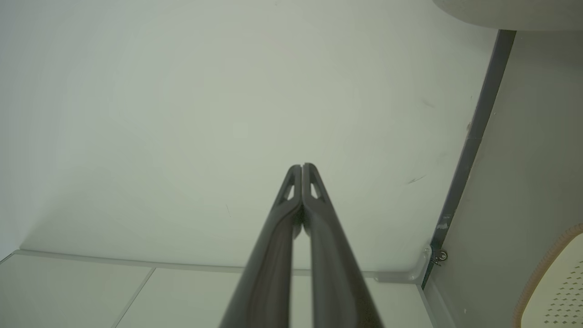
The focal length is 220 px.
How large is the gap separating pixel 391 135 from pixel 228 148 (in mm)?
531

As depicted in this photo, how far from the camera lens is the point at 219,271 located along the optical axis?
3.256 feet

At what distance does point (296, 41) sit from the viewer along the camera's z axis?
58.7 centimetres

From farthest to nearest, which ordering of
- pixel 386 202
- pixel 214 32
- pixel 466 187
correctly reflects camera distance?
pixel 386 202 > pixel 466 187 > pixel 214 32

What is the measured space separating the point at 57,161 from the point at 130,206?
27.8 centimetres

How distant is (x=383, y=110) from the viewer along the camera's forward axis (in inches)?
26.96

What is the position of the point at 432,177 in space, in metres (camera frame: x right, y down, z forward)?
(0.500, -0.016, 0.803)

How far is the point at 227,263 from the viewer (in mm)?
1011

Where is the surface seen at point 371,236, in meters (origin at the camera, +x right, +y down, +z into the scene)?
(0.328, 0.225, 0.938)

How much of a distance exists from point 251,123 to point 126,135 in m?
0.407

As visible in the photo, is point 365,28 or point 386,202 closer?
point 365,28

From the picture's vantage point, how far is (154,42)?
0.582m

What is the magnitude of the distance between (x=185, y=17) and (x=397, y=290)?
1.264m

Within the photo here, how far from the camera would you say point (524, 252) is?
51.5cm

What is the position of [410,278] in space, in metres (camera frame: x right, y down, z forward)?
(0.537, 0.442, 1.024)

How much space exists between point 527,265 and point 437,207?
37.5 cm

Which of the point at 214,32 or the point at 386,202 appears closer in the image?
the point at 214,32

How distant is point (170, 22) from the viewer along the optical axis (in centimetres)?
56.0

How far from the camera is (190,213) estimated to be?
87.0cm

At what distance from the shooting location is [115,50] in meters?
0.590

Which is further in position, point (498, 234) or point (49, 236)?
point (49, 236)

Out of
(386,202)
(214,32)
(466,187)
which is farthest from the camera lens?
(386,202)

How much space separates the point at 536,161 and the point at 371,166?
40.4 cm
